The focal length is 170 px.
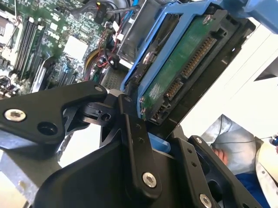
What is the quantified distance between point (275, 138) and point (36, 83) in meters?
0.94

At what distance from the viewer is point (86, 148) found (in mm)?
369

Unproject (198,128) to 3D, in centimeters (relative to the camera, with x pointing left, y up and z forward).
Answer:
(-20.4, -8.6, 58.6)

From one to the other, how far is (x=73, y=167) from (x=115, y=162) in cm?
1.8

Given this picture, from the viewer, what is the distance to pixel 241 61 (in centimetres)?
46.9

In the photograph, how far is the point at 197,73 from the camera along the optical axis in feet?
0.31

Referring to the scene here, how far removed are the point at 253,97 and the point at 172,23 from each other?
1.930 ft

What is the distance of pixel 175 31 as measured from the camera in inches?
4.80

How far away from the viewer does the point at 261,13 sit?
0.07 metres

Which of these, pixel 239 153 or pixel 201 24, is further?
pixel 239 153

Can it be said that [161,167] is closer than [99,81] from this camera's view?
Yes

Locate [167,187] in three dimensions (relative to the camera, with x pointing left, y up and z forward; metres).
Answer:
(-0.013, -0.038, 0.077)

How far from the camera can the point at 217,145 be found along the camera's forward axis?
90.2cm

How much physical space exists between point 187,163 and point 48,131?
6.7cm

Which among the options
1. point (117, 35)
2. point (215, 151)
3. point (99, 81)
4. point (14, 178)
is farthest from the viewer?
point (215, 151)

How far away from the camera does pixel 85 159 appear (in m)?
0.07

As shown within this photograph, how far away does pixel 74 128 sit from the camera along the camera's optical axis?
98mm

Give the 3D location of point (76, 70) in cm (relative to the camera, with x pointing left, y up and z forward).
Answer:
(15.7, 8.3, 44.0)

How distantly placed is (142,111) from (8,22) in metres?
0.43

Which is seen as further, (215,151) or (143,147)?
(215,151)

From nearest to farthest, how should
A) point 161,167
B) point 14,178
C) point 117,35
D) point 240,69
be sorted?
point 14,178, point 161,167, point 117,35, point 240,69

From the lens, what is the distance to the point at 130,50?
1.006 feet

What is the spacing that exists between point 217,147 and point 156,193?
958mm
